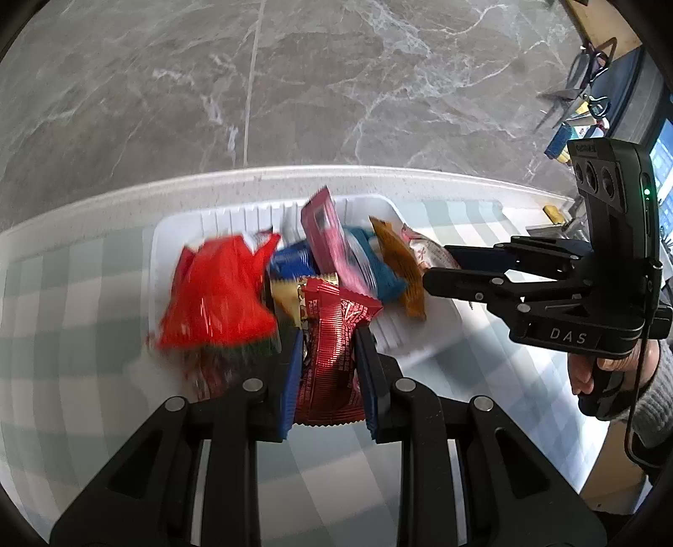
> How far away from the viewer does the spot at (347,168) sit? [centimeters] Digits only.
29.4
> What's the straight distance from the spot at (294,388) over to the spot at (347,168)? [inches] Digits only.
10.5
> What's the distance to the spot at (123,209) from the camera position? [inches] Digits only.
8.1
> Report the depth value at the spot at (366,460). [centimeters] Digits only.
17.1
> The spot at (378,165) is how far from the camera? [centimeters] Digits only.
31.2
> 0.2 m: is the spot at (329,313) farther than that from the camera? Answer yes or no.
no
